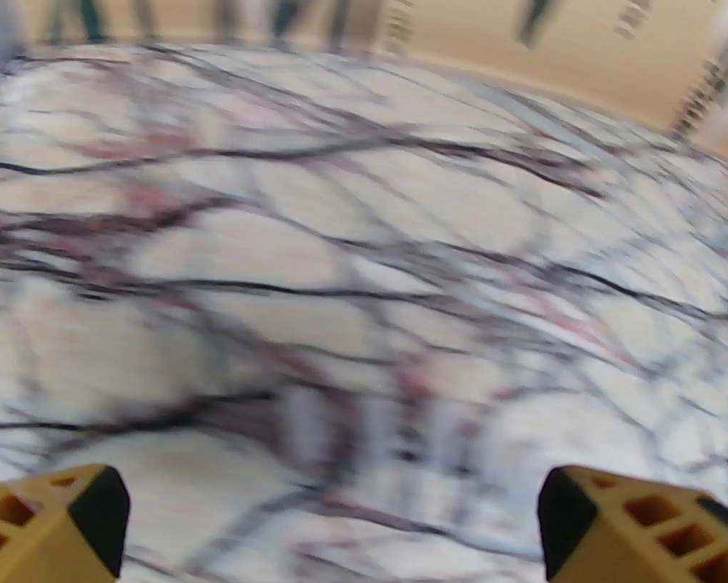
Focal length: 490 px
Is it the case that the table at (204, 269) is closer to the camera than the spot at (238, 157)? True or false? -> true
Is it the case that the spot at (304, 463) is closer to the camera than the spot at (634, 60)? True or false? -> true
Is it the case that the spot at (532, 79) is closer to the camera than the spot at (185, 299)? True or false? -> false
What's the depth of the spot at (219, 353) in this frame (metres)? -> 0.229 m
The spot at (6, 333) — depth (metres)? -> 0.203 m
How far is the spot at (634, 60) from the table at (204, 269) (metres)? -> 0.471 m
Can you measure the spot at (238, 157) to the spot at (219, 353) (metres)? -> 0.135 m
